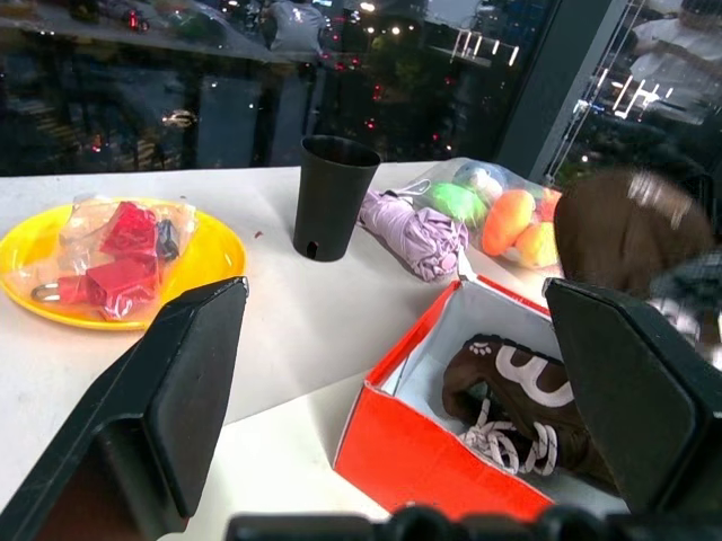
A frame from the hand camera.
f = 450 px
pixel column 448, row 262 observed depth = 45 cm
folded lilac umbrella in view = yes
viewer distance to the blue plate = not visible
measured distance pixel column 697, row 467 to pixel column 345, row 250 = 43 cm
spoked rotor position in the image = not in view
